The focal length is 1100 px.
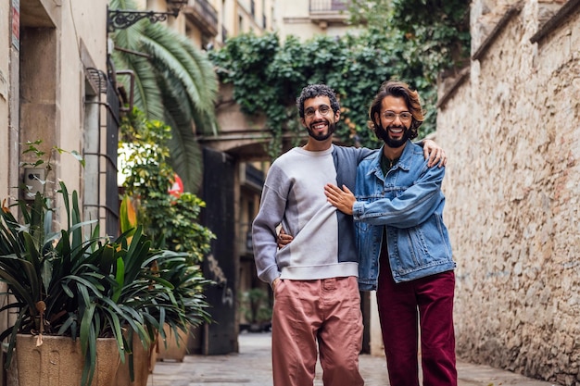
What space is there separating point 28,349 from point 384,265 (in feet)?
6.16

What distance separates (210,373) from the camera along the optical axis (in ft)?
41.2

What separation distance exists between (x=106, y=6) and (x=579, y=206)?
5.86 meters

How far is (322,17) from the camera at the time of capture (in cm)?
4062

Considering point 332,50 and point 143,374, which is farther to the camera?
point 332,50

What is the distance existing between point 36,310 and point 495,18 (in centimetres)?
898

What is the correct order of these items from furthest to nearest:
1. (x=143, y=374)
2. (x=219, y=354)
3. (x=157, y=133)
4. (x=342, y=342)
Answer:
(x=219, y=354) → (x=157, y=133) → (x=143, y=374) → (x=342, y=342)

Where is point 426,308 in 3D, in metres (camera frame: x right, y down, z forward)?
(0.62, 0.53, 4.98)

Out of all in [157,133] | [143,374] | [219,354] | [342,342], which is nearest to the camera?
[342,342]

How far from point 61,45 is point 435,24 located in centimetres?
793

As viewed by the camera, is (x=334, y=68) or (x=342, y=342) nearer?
(x=342, y=342)

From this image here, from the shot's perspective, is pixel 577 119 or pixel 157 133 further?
pixel 157 133

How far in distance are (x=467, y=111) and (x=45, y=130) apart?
22.6 feet

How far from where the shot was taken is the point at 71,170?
30.0ft

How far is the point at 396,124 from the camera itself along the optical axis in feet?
16.7

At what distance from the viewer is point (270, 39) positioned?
19719mm

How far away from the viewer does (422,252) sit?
4.97 meters

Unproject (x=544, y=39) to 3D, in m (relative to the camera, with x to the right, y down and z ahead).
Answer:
(2.24, -1.35, 9.64)

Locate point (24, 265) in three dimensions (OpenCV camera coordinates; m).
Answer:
(-1.38, 0.38, 5.70)

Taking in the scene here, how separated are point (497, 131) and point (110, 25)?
4.36 metres

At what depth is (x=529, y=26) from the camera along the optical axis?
10359mm

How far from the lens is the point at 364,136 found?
18.9 metres

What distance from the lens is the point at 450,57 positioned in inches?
610
